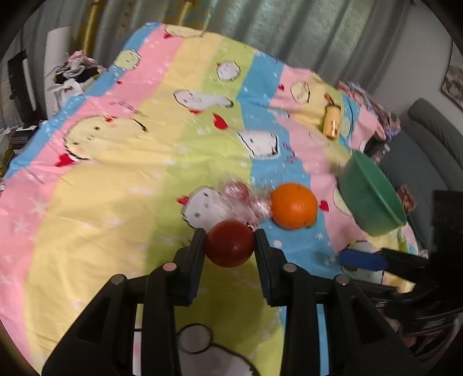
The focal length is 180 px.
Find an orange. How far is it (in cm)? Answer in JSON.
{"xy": [294, 205], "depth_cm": 19.3}
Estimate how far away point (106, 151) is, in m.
0.184
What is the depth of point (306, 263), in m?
0.190
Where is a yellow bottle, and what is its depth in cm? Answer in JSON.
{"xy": [332, 121], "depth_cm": 57.6}
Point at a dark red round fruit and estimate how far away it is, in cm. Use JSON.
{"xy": [230, 247], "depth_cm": 10.2}
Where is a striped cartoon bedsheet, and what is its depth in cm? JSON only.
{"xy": [116, 179], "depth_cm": 17.2}
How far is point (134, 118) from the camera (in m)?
0.276
